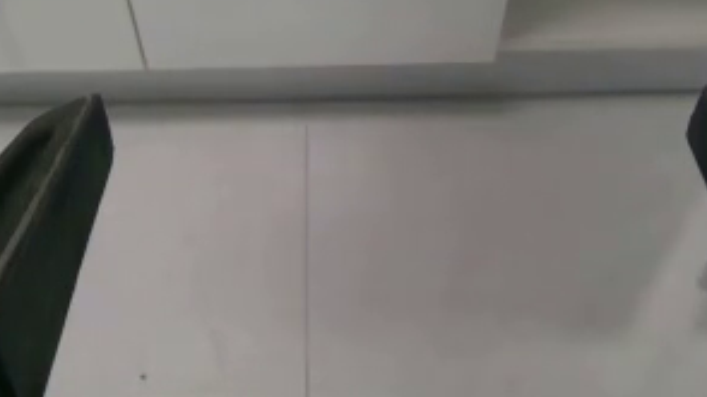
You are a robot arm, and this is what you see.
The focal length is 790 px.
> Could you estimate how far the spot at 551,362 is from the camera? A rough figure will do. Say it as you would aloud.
thirty inches
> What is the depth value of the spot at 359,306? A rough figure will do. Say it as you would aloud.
thirty-one inches
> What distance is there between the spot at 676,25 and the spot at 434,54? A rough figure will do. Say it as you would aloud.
ten inches
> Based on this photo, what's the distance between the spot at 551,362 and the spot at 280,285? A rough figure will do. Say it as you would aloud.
eleven inches
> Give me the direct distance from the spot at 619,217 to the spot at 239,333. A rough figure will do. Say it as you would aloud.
seventeen inches
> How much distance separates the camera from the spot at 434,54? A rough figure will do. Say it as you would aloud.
thirty-three inches
